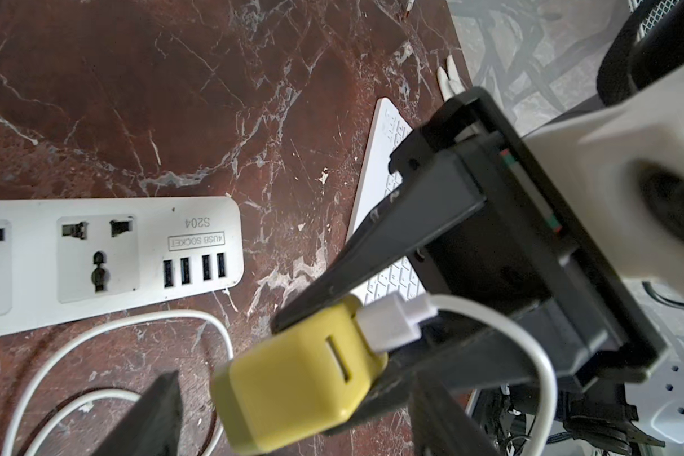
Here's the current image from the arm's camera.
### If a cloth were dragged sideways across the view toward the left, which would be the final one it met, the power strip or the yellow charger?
The power strip

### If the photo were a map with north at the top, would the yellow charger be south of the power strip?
Yes

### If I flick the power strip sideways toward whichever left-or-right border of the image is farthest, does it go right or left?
Right

